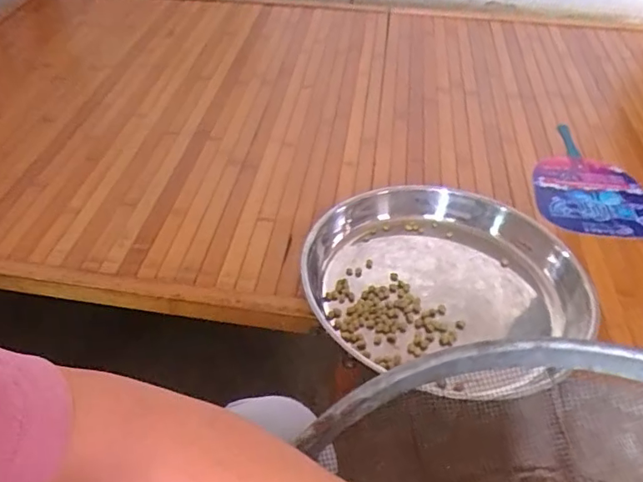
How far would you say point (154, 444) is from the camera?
0.846 ft

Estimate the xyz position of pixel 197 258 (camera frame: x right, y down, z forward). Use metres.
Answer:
(-0.167, 0.023, 0.697)

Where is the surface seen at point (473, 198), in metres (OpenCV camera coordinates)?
(0.212, -0.060, 0.760)

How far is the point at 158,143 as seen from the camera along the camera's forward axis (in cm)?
87.4

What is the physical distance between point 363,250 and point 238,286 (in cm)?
17.8

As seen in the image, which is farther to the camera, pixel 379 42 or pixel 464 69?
pixel 379 42

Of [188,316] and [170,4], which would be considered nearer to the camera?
[188,316]

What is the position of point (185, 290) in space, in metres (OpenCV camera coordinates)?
(-0.169, 0.062, 0.641)

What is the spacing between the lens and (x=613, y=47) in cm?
125.7

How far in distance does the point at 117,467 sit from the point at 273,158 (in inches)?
26.80

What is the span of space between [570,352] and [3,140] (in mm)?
914

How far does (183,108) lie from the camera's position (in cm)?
96.2

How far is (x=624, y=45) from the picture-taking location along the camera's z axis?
1273 millimetres

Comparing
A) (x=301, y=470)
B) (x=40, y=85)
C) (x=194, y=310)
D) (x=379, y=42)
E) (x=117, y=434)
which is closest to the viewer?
(x=117, y=434)

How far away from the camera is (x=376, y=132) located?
0.96 m

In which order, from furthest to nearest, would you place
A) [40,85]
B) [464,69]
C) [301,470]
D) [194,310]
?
[464,69] > [40,85] > [194,310] > [301,470]

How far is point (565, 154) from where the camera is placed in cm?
93.6

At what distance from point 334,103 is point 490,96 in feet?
1.00

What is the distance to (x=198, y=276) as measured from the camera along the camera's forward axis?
67.2cm

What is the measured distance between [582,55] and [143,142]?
952mm

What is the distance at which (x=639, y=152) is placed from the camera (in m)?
0.94

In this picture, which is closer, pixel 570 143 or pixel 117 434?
pixel 117 434

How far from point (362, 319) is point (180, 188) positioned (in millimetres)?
370
